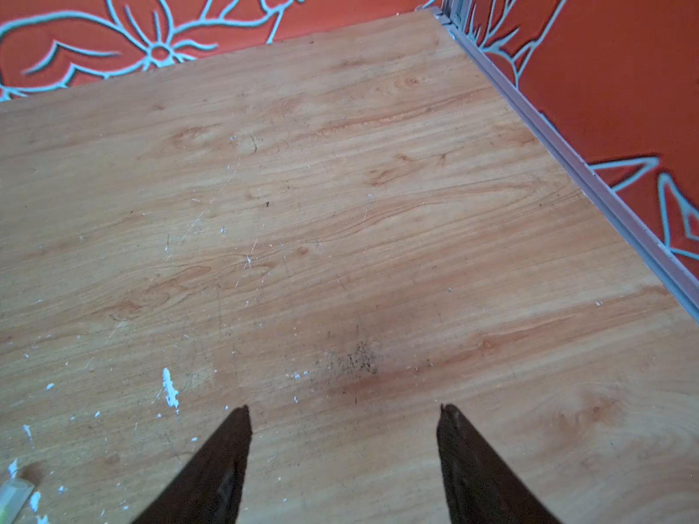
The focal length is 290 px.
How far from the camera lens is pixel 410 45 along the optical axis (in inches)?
15.51

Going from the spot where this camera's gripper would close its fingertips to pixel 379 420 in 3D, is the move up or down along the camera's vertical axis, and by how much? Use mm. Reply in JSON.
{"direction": "down", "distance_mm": 49}

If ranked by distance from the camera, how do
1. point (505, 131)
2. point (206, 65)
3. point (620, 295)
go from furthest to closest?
point (206, 65) > point (505, 131) > point (620, 295)

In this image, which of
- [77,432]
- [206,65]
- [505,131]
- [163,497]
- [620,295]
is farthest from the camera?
[206,65]

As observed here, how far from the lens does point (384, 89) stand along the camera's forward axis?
13.92 inches

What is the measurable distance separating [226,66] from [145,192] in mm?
214

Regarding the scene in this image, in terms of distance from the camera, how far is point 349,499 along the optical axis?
17.8cm

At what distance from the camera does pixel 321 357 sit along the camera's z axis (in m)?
0.215

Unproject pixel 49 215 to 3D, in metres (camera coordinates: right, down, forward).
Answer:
(-0.301, -0.044, 0.288)

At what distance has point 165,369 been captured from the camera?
0.709ft

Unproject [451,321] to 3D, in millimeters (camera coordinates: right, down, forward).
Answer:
(77, 41, 223)

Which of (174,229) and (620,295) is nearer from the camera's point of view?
(620,295)

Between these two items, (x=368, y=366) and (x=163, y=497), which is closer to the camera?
(x=163, y=497)

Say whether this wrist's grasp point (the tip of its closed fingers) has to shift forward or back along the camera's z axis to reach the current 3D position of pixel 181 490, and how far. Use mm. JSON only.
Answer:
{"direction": "back", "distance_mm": 32}

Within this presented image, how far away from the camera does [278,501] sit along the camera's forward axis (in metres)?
0.179

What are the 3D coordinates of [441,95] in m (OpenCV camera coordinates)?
(0.108, -0.185, 0.343)

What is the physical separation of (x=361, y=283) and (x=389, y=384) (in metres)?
0.074

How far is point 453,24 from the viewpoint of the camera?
0.448 meters

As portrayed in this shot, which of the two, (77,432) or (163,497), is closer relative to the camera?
(163,497)

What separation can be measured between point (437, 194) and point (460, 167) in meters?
0.042

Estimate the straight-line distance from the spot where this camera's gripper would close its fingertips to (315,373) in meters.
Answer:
0.120

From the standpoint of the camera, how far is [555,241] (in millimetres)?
249

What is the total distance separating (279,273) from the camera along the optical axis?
0.247 metres

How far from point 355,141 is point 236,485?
0.972 feet

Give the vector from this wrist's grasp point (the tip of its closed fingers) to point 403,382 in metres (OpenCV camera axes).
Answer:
(0.040, 0.029, 0.109)

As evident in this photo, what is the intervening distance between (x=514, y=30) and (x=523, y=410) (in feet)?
1.472

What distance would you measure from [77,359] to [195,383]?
9.8cm
